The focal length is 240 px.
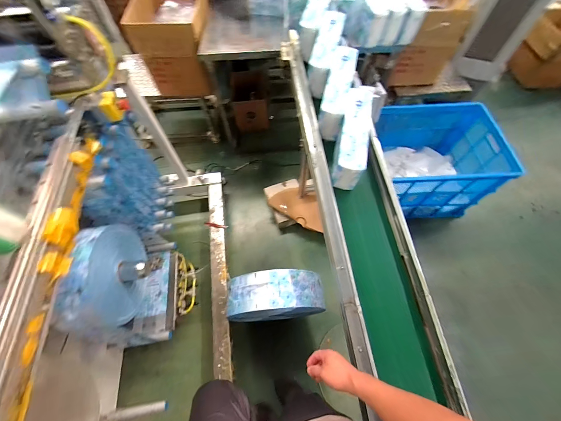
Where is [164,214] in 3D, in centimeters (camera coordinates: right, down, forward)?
(-63.4, 1.9, 131.7)

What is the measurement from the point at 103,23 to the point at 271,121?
127.8cm

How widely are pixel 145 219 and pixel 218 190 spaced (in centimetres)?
53.0

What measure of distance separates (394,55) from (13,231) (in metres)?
1.643

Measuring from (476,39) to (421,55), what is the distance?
0.574m

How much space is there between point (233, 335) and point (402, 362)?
88.8 centimetres

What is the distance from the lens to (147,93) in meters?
1.743

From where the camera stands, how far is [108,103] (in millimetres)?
793

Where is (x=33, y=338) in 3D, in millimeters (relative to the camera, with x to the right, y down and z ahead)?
(-502, 261, 490)

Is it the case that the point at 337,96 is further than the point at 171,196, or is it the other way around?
the point at 171,196

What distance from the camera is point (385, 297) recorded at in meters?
0.838

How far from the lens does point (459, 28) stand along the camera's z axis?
51.27 inches

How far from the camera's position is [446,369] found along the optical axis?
28.02 inches

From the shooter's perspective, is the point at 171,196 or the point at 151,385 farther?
the point at 171,196

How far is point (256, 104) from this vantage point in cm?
205.0

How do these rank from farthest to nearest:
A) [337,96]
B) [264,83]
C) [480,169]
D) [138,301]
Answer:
[264,83], [480,169], [138,301], [337,96]

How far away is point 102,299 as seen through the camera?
2.635 ft

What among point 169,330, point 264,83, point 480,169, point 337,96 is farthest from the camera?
point 264,83

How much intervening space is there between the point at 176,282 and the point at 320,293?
2.543ft

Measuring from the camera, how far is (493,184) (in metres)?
1.342

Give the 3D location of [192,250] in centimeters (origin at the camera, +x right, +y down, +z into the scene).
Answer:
(-59.6, 27.3, 162.5)

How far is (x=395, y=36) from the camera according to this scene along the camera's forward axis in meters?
1.199

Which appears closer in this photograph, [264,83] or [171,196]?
[171,196]
